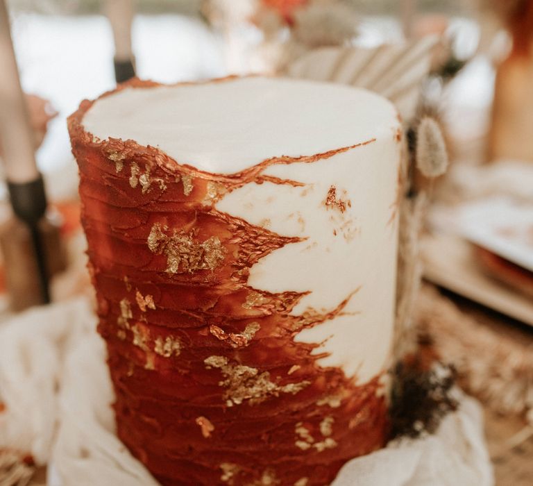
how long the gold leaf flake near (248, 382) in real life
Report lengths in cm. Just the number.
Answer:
4.5
